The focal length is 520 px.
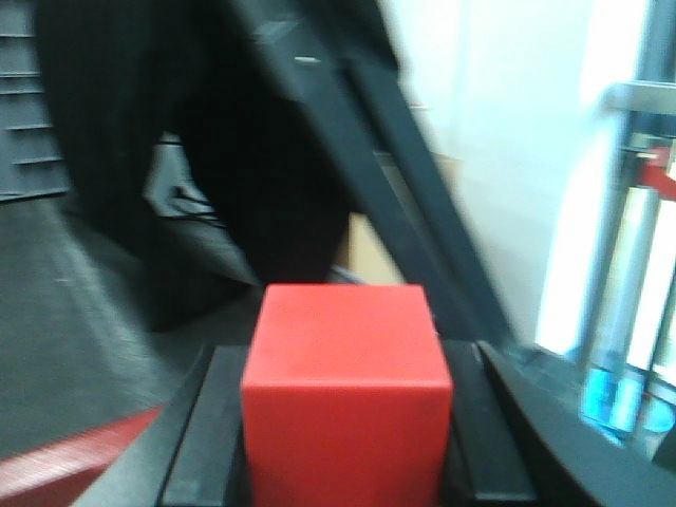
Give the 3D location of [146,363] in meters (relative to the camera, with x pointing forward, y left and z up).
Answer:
(0.509, 0.185, -0.124)

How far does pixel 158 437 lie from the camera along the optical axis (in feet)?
0.27

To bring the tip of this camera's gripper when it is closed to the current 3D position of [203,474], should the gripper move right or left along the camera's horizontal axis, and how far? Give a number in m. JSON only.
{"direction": "left", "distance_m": 0.019}

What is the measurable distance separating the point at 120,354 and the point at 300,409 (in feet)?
1.63

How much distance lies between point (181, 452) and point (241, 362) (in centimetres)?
2.6

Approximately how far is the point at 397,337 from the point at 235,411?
3.1cm

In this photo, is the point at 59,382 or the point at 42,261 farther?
the point at 42,261

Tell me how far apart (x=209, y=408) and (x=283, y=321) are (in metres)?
0.02

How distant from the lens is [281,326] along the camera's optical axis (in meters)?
0.09

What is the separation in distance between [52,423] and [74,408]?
21 millimetres

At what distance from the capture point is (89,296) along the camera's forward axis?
62.6 cm

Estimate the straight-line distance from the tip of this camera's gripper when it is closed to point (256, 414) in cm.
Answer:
4.2

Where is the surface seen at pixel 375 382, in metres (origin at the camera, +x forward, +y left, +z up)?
(0.079, -0.006, -0.022)

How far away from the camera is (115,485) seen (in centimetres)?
7.4

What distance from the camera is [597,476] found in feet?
0.24

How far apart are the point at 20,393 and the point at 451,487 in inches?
19.28

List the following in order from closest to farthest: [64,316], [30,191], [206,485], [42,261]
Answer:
[206,485]
[64,316]
[42,261]
[30,191]

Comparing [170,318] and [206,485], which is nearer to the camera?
[206,485]

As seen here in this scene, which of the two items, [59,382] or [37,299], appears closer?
[59,382]

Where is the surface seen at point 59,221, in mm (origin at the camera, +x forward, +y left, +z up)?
(853, 450, 23)

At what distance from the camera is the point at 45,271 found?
679 millimetres

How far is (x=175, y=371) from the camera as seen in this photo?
501mm

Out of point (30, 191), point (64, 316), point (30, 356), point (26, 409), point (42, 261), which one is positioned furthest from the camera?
point (30, 191)

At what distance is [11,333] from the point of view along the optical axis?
1.789ft

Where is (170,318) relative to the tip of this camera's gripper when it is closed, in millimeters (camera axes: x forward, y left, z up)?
(465, 187, -63)

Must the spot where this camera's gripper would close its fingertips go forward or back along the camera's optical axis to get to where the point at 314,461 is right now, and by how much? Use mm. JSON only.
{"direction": "back", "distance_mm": 37}

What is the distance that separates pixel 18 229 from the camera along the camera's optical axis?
81.0 centimetres
